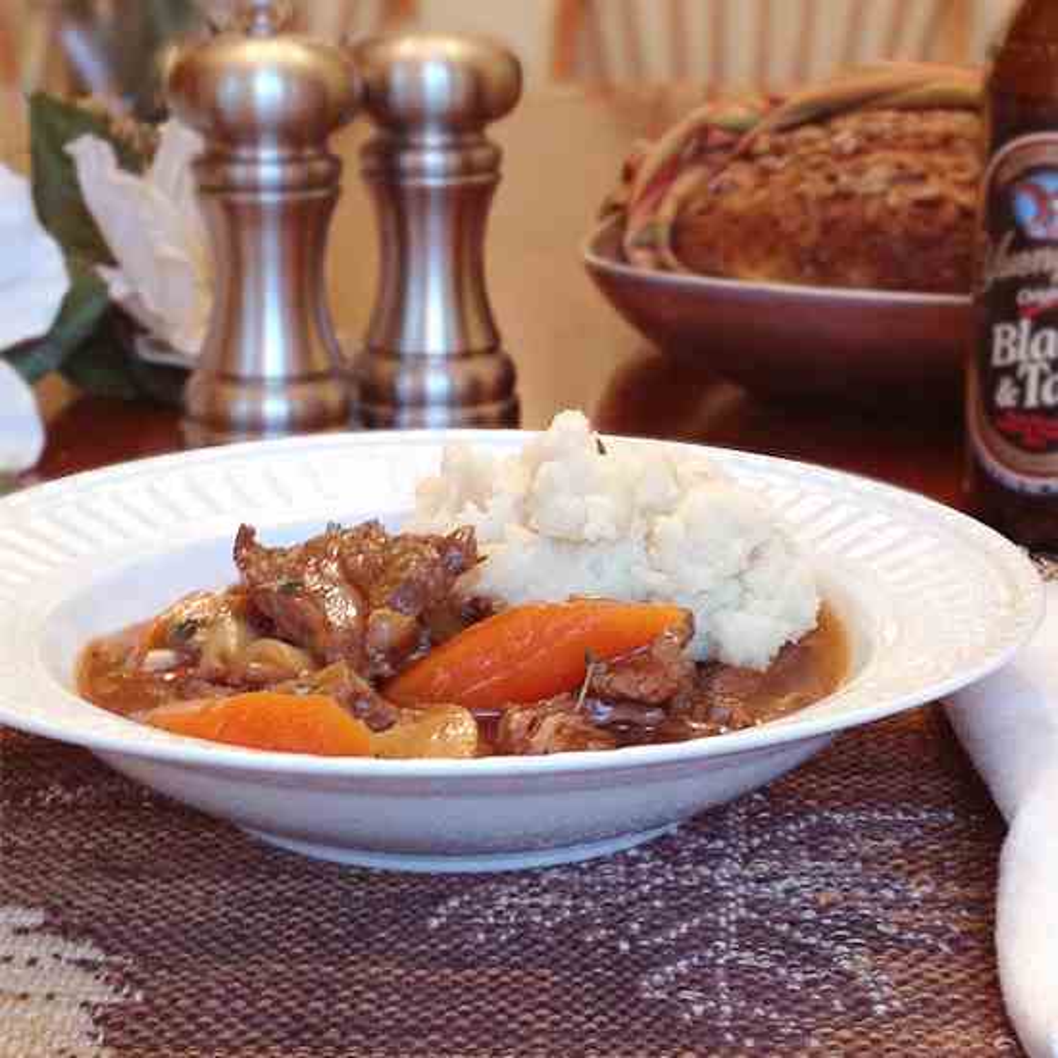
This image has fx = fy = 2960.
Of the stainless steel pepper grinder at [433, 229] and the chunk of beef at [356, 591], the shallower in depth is the chunk of beef.
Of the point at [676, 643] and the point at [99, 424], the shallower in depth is the point at [676, 643].
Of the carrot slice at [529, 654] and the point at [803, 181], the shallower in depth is the carrot slice at [529, 654].
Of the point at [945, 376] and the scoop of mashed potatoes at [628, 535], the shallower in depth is the scoop of mashed potatoes at [628, 535].
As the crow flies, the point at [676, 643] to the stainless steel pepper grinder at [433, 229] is 12 inches.
